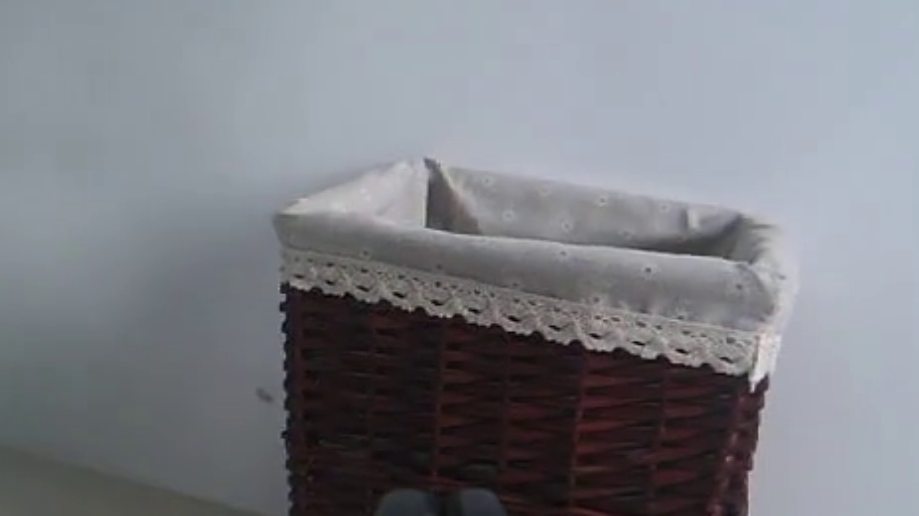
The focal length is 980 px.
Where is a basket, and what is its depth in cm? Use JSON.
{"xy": [443, 374], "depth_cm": 59.1}
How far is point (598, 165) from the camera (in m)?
0.770
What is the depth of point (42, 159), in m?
0.940
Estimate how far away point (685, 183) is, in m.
0.751
